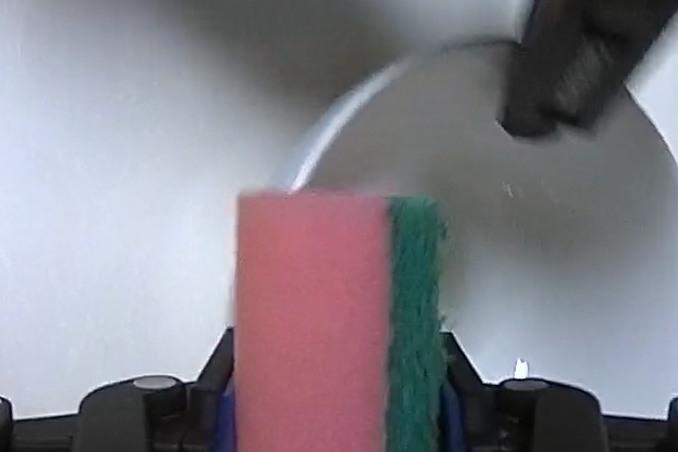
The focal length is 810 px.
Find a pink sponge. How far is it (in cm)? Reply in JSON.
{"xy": [309, 253], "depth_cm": 11.5}
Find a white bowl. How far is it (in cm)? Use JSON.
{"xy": [574, 233], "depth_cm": 26.1}
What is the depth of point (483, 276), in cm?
26.8
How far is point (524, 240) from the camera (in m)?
0.266
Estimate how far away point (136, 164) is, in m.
0.250
